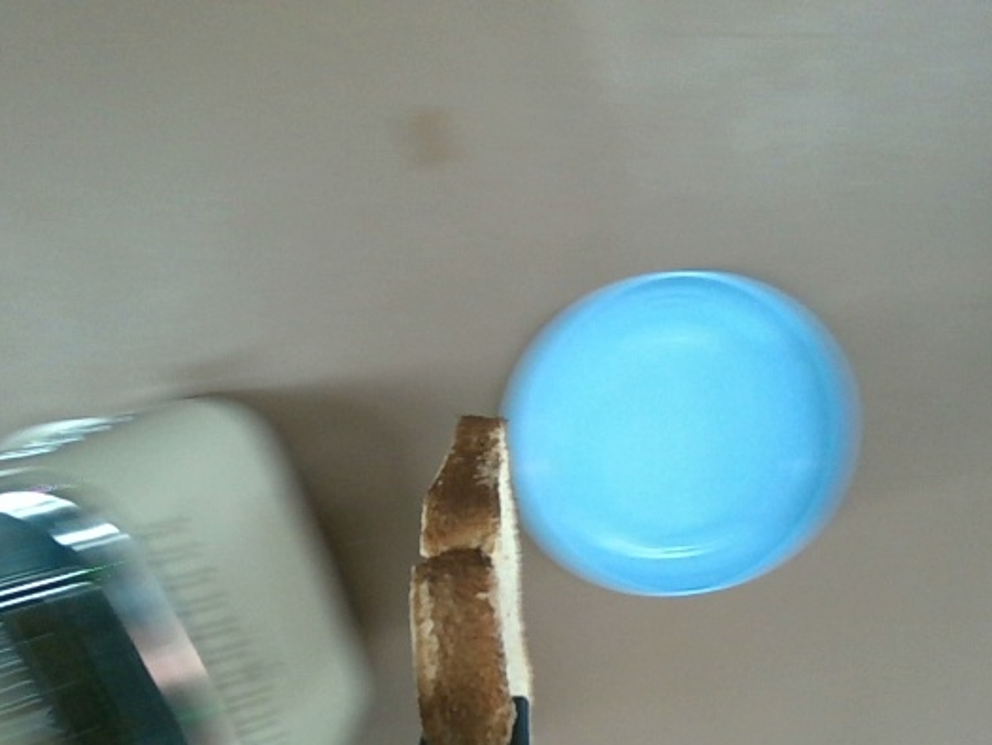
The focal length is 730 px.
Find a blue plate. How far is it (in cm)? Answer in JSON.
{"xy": [683, 407], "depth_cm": 44.6}
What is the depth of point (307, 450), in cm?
46.7
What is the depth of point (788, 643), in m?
0.50
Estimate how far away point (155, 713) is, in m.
0.32
